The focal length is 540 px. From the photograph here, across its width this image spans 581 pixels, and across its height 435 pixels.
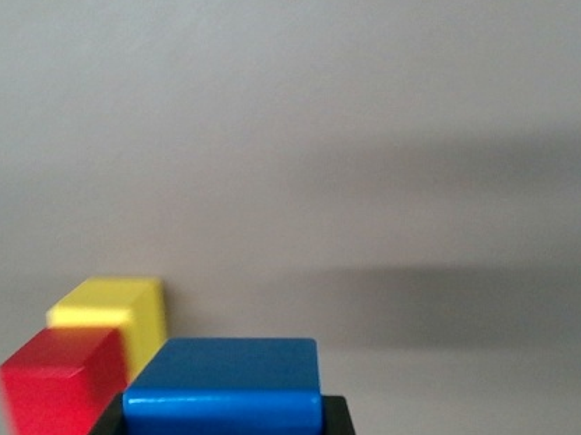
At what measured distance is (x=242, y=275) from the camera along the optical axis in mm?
337

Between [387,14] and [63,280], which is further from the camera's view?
[63,280]

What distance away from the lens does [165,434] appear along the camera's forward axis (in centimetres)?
13.1

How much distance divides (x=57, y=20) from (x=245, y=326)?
21.6 centimetres

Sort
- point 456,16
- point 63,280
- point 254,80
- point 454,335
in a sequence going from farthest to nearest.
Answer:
point 63,280 > point 454,335 > point 254,80 > point 456,16

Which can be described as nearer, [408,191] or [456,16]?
[456,16]

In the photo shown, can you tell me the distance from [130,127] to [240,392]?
0.743 ft

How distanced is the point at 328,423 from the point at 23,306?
0.300 metres

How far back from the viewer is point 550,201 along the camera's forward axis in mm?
301

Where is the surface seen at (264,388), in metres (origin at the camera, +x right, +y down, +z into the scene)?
(-0.006, 0.043, 0.133)

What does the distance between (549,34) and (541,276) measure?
0.132 m

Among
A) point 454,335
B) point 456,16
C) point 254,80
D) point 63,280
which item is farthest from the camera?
point 63,280

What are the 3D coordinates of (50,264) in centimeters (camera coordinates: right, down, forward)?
(-16.0, 3.1, 35.2)

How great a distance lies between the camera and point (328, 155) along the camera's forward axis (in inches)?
12.19

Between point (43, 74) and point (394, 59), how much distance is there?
0.669ft

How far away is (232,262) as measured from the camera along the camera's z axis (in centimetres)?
33.6

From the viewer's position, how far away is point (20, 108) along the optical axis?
1.065 feet

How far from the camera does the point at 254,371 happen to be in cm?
14.5

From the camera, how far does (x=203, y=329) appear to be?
1.153 feet

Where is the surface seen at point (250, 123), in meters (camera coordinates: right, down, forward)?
(-0.023, -0.054, 0.310)

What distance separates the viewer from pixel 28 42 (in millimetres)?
313

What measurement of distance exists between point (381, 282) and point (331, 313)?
37 millimetres
